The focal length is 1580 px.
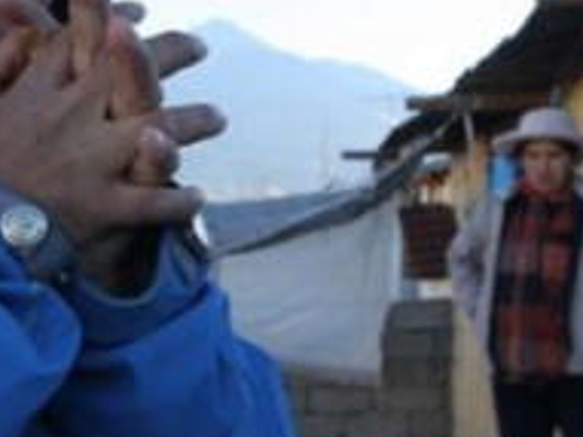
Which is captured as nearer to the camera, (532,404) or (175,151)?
(175,151)

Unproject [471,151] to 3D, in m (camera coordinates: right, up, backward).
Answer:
(1.28, 0.48, -11.30)

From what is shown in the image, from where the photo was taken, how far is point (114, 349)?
96 cm

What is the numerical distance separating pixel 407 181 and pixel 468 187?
0.64 m

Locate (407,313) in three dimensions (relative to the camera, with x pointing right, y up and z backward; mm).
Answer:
(910, -741, -12575)

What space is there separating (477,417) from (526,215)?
4.61 meters

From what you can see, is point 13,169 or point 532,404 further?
point 532,404

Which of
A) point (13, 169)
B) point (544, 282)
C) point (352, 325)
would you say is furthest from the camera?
point (352, 325)

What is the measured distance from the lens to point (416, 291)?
13710 millimetres

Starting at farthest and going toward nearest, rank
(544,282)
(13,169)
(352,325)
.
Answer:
1. (352,325)
2. (544,282)
3. (13,169)

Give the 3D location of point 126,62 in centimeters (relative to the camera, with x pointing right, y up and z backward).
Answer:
(-10, 9, -94)

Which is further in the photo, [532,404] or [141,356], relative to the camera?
[532,404]

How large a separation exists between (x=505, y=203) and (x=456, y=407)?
546cm

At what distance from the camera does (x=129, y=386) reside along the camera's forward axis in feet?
3.17

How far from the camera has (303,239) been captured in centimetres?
1115

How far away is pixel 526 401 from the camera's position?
7.06 metres

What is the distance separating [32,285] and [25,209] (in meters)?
0.04

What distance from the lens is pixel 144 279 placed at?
0.99m

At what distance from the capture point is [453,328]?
492 inches

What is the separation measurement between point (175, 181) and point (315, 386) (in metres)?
11.5

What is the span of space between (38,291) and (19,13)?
21 centimetres

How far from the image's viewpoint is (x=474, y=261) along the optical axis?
24.1ft

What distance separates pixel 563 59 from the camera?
27.6ft
